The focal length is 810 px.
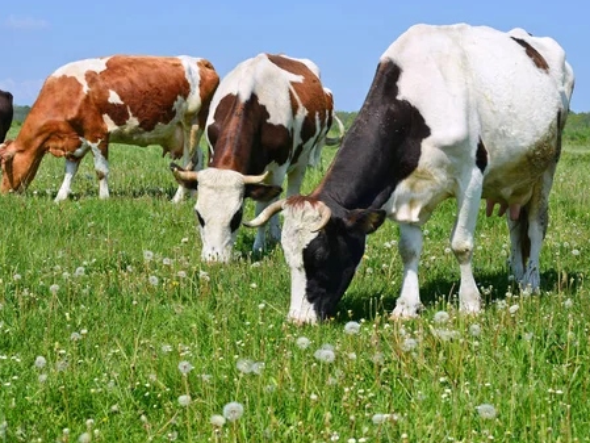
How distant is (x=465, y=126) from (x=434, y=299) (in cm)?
169

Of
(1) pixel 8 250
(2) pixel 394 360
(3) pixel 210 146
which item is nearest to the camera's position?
(2) pixel 394 360

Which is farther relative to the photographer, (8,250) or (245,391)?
(8,250)

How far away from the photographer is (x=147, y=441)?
12.2 ft

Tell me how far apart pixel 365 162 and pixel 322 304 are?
130 centimetres

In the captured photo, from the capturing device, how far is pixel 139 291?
7.06 meters

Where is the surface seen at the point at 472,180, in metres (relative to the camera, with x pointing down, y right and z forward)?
(-0.36, 1.58, 7.28)

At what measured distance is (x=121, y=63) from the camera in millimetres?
15425

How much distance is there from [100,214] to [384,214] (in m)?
5.84

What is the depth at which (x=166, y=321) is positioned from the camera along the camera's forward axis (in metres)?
6.33

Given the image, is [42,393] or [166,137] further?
[166,137]

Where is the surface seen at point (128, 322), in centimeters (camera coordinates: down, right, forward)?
(78, -128, 623)

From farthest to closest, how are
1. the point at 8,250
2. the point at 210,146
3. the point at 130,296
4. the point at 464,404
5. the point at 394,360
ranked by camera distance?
the point at 210,146 > the point at 8,250 > the point at 130,296 > the point at 394,360 > the point at 464,404

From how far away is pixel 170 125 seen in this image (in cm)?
1588

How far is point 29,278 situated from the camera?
7663mm

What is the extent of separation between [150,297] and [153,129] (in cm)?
918

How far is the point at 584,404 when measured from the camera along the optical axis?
442cm

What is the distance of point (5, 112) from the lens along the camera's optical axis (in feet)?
82.0

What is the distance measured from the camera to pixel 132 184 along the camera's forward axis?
16097 mm

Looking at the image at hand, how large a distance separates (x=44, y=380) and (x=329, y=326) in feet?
7.76

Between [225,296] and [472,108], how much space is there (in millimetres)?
2749

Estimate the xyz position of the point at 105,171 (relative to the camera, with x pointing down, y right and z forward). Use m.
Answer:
(-0.90, -3.39, 14.53)

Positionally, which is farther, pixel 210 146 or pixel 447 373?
pixel 210 146
